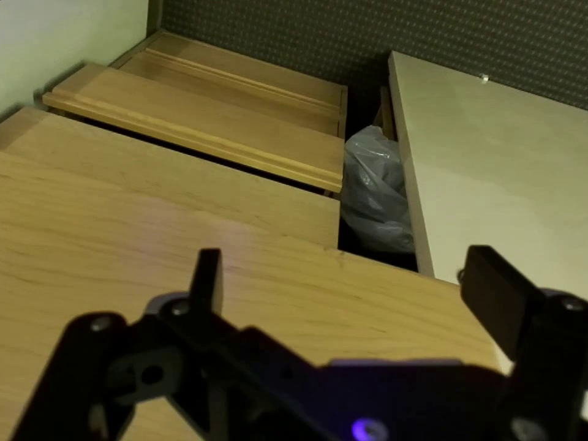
Operator: What's the distance to the spot at pixel (3,162) from the camera position?
Robot: 0.246 m.
Operator: Depth check: which is nearer the camera, the spot at pixel (404,355) or the grey plastic bag at (376,190)?
Robot: The spot at pixel (404,355).
Operator: Who's farther from the camera here, the spot at pixel (503,31) or the spot at pixel (45,310)?
Robot: The spot at pixel (503,31).
Operator: what depth is the spot at pixel (5,163) at
Robot: 0.246 m.
Operator: Is the distance from the camera to the spot at pixel (228,46) greater than the distance to the spot at pixel (290,247)?
Robot: Yes.
